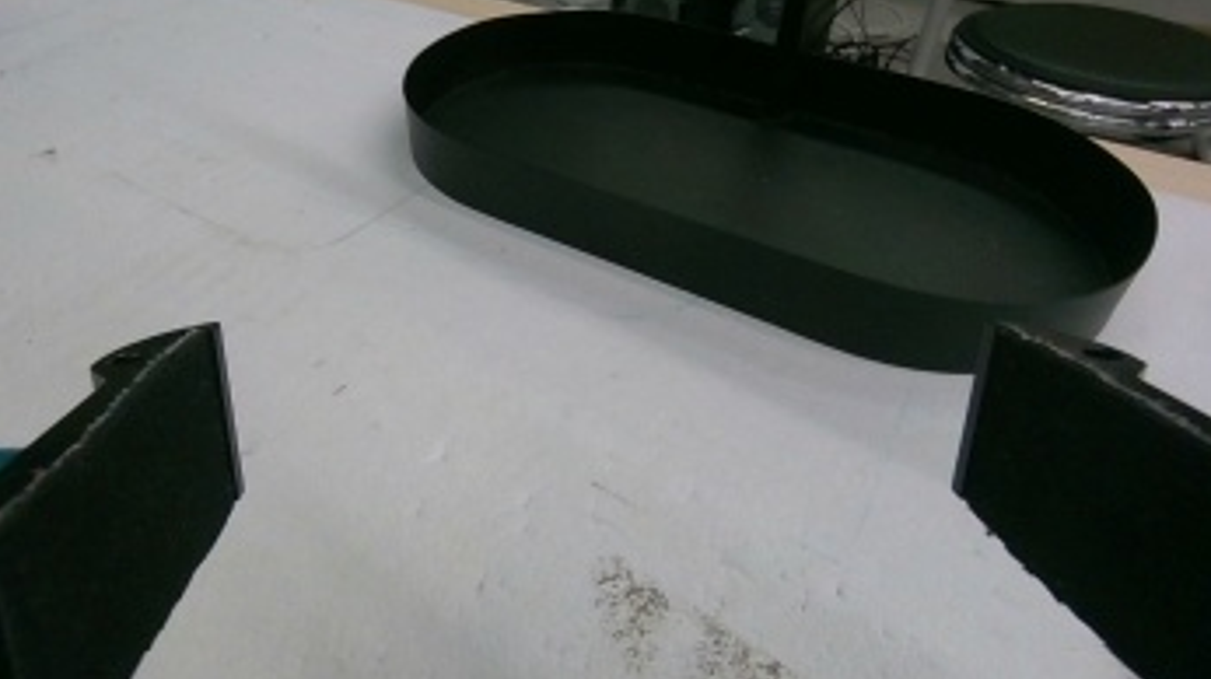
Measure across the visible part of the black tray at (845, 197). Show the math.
Actual size: about 29.1 cm
Edge pixels: (408, 97), (1128, 277)
Size in the image = sqrt((1128 - 408)^2 + (277 - 97)^2) = 742 px
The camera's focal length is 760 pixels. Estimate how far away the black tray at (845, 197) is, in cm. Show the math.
Depth = focal length * actual size / size in the image = 760 * 29.1 / 742 = 29.8 cm
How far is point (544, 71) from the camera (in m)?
0.40
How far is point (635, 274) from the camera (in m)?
0.28
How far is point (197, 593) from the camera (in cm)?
18.4
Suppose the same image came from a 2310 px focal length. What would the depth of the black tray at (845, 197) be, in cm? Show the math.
Depth = focal length * actual size / size in the image = 2310 * 29.1 / 742 = 90.6 cm
